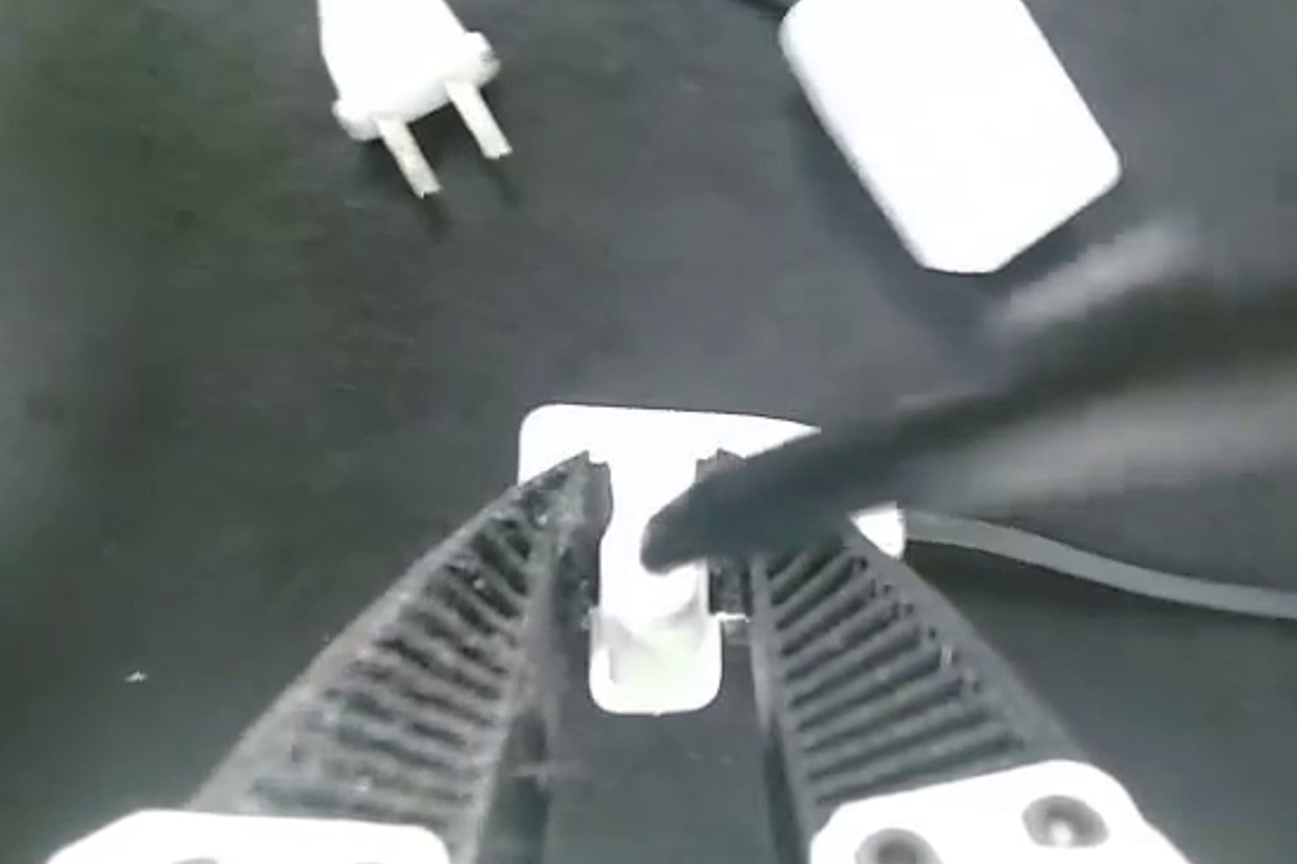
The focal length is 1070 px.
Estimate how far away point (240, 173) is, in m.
0.18
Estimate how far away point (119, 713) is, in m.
0.17
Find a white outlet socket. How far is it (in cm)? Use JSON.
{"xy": [950, 95], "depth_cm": 16.3}
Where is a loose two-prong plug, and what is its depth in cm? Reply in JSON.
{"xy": [389, 39], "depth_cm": 16.8}
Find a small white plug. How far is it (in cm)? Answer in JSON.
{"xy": [649, 623], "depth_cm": 11.8}
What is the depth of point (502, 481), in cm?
17.4
